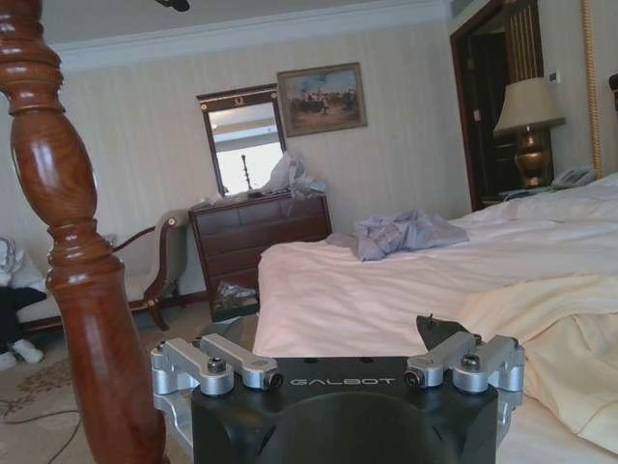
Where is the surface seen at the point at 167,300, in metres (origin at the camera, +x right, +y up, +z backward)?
(-1.356, -0.597, -3.588)

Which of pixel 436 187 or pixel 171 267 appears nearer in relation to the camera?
pixel 171 267

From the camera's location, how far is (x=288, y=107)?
11.789ft

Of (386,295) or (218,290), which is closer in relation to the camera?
(386,295)

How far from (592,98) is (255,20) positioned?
275.4 centimetres

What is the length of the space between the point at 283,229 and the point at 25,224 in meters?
2.382

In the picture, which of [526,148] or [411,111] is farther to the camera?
[411,111]

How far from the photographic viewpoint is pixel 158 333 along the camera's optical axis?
2850mm

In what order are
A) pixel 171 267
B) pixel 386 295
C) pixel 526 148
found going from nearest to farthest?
pixel 386 295 < pixel 526 148 < pixel 171 267

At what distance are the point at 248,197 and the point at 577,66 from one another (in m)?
2.487

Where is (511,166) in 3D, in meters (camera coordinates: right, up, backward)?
(1.909, 0.669, -3.608)

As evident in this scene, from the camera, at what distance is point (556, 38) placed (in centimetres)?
249.1

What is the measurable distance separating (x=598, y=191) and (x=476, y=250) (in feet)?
2.756

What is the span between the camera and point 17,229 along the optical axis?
3438 millimetres

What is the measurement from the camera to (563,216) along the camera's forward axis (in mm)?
1327

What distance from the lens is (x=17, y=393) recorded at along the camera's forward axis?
221.0 cm

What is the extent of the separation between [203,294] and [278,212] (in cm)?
116.8

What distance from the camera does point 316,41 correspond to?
141.23 inches

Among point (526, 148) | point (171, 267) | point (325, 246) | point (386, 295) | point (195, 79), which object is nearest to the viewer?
point (386, 295)

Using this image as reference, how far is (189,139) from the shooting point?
3528 millimetres

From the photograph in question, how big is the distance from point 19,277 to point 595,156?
404.0 centimetres

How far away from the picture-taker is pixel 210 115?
348.1 cm

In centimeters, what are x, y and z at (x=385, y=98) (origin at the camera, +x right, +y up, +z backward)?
(73.2, 135.9, -372.0)
